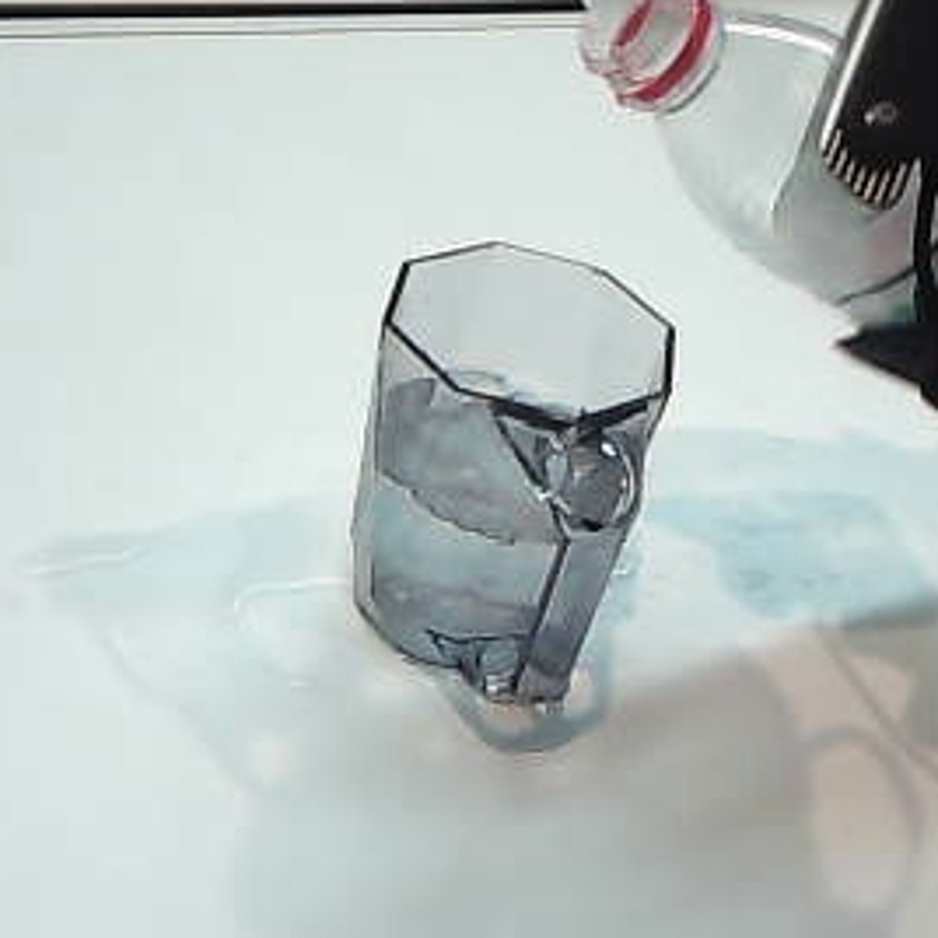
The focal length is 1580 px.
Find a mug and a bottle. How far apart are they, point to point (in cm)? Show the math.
Mug: pixel (509, 460), depth ≈ 40.1 cm
Bottle: pixel (743, 145), depth ≈ 41.5 cm
Gap across the image ≈ 10.2 cm
Depth gap = 41.5 - 40.1 = 1.4 cm
Straight-line distance = sqrt(gap across the image^2 + depth gap^2) = sqrt(10.2^2 + 1.4^2) = 10.3 cm
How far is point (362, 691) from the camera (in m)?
0.448
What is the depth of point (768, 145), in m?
0.412
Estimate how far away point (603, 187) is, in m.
0.724
